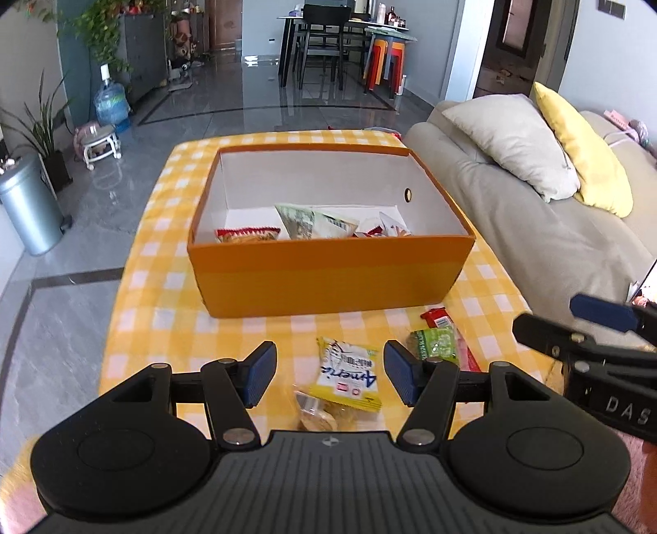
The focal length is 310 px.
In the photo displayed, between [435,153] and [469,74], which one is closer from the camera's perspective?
[435,153]

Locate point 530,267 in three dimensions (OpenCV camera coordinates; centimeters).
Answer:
(40.5, -1.5, 52.8)

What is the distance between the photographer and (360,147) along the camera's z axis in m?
0.42

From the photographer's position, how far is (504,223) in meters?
0.60

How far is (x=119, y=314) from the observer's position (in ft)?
1.05

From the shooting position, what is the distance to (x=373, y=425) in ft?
0.89

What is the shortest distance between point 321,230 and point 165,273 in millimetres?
220

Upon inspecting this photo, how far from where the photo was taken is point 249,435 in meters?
0.06

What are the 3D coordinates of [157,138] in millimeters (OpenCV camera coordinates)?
(-1122, -884, 1621)

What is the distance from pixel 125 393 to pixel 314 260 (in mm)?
225

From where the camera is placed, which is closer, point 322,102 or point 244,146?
point 244,146

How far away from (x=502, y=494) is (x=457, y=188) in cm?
80.7

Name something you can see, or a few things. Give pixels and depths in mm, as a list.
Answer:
- red bar [437, 316]: 349 mm
- orange box [329, 279]: 309 mm
- grey sofa [534, 230]: 550 mm
- yellow checked table [164, 321]: 320 mm
- green packet [435, 343]: 294 mm
- yellow packet [347, 376]: 270 mm

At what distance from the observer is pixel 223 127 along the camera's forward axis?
1.75 metres

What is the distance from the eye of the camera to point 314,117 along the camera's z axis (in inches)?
76.21

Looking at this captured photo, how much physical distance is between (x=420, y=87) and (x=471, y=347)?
8.881ft

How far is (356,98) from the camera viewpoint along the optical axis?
2.37m

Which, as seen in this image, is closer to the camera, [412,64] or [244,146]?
[244,146]
